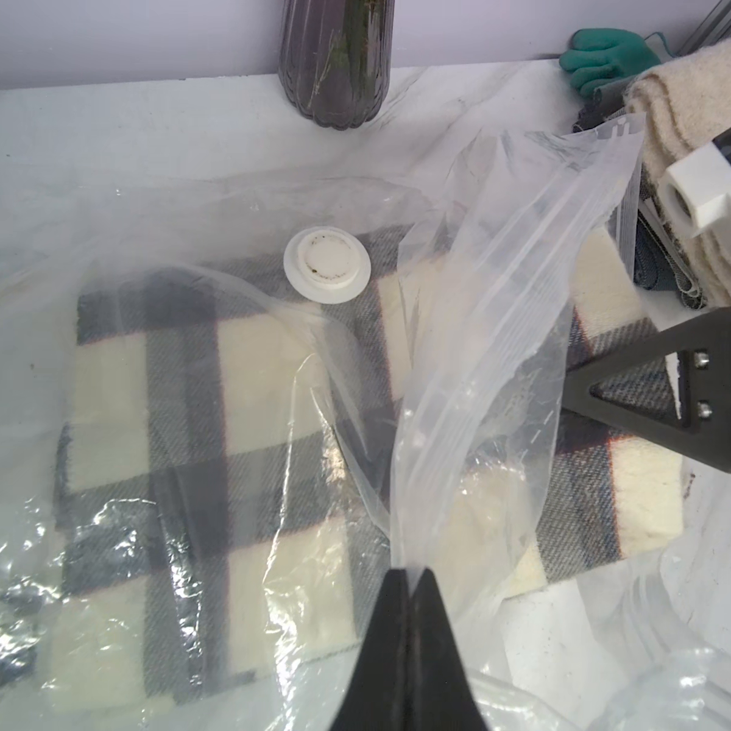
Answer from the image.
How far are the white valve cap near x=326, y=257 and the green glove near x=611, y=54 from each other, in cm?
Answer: 50.5 centimetres
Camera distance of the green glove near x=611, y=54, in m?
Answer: 0.529 metres
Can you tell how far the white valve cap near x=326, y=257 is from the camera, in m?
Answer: 0.277 metres
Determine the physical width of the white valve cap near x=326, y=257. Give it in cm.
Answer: 5.6 centimetres
